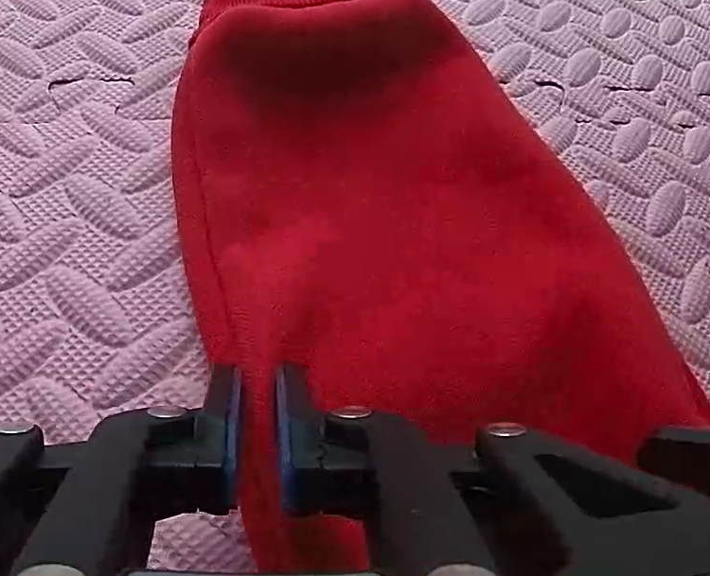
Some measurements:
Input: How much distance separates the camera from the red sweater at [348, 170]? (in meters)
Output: 0.217 meters from the camera.
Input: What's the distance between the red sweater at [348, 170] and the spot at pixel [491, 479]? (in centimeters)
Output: 13.8 centimeters or so.
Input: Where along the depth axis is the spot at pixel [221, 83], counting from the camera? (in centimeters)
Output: 22.0 centimeters, roughly.
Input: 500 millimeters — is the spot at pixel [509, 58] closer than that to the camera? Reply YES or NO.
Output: YES.
